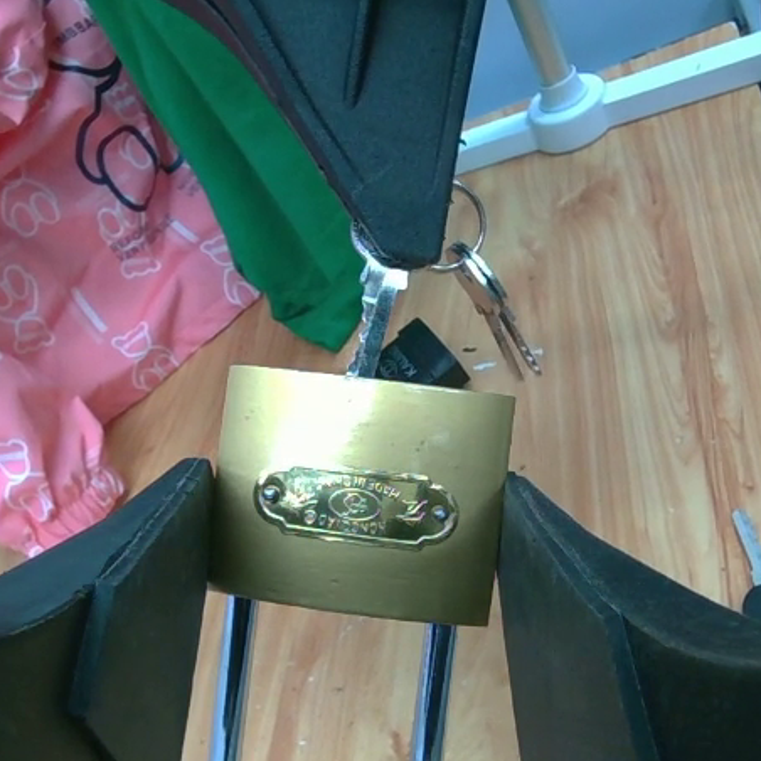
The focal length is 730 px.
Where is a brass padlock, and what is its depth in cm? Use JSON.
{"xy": [361, 480], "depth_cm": 13.6}
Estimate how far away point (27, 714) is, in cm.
6.1
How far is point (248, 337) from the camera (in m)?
0.574
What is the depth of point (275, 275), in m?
0.424
